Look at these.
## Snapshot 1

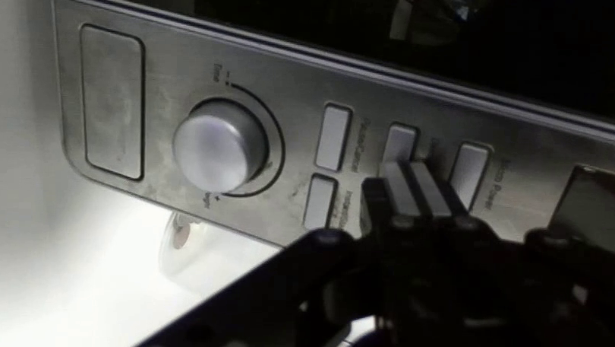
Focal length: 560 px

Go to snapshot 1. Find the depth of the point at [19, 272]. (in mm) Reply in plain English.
It's 253mm away.

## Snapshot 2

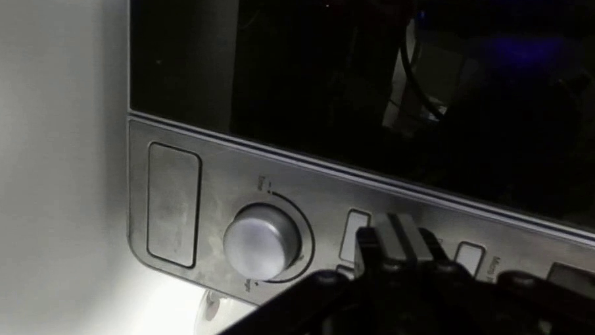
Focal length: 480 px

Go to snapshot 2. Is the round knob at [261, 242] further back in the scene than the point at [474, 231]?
Yep.

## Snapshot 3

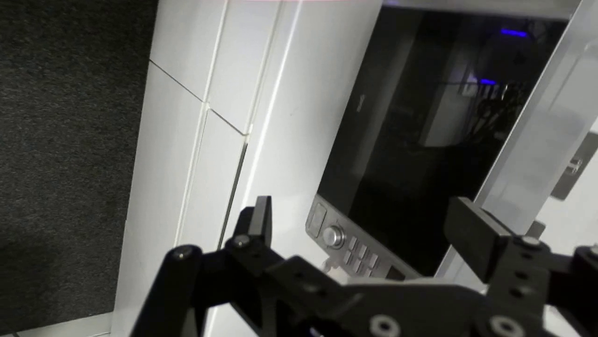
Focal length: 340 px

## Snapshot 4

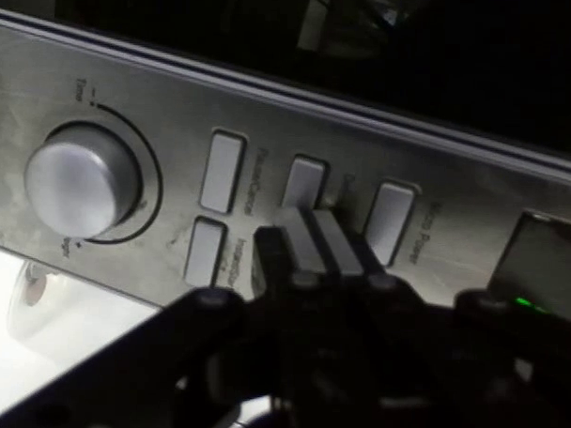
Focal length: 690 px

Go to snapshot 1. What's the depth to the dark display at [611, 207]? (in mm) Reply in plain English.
Depth: 159mm.

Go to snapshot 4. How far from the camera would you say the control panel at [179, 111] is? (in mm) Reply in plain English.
175mm.

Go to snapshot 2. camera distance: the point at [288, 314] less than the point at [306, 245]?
Yep.

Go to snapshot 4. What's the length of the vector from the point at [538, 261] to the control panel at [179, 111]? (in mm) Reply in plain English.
Somewhere around 93mm.

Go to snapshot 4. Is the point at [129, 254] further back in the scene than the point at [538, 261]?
Yep.

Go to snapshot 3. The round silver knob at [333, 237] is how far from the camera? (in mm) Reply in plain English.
Looks like 540mm.

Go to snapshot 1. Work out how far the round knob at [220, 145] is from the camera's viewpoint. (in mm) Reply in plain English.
190mm.

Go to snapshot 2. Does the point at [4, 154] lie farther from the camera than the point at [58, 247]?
Nope.

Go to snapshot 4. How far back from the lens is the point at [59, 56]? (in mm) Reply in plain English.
175mm or so.

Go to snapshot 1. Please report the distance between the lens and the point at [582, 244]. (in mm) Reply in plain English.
Roughly 124mm from the viewpoint.

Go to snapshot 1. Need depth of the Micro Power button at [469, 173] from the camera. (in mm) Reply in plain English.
170mm, roughly.

